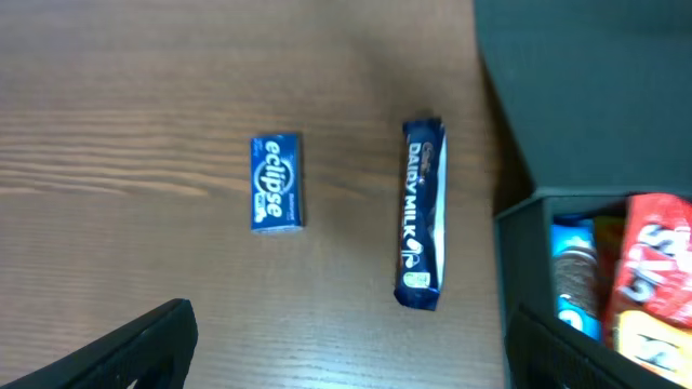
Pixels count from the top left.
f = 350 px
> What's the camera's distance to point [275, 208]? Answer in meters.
Approximately 0.270m.
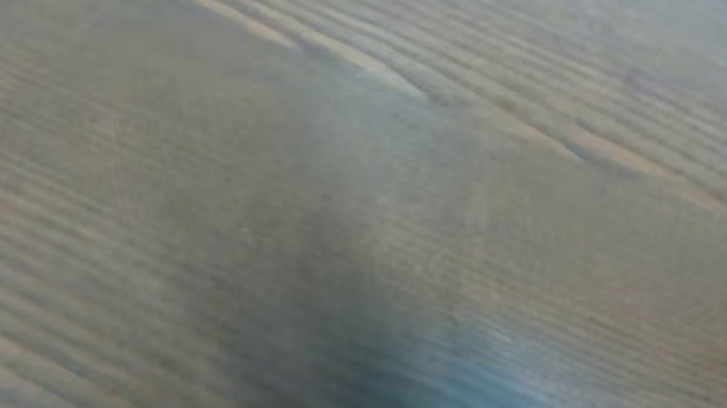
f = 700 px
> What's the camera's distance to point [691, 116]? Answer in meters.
Approximately 0.348m.
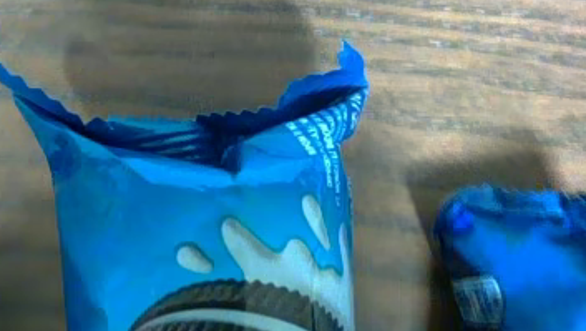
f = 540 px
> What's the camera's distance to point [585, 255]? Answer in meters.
Approximately 0.094m.
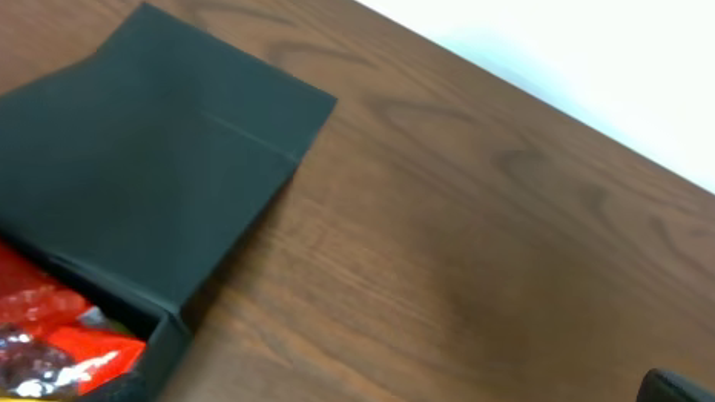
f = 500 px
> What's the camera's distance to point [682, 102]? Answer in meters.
Approximately 0.478m.
